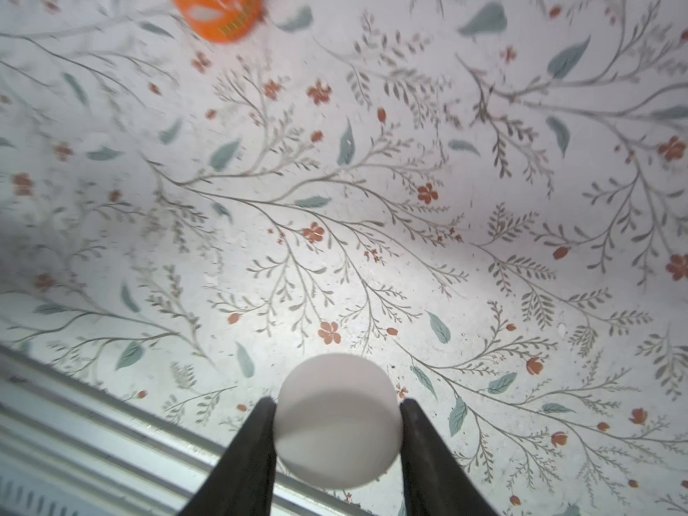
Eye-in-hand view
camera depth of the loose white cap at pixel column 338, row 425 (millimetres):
80
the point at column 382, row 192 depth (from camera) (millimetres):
213
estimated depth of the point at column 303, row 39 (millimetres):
206
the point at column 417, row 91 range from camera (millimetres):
205
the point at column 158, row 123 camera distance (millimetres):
219
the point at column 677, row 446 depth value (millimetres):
219
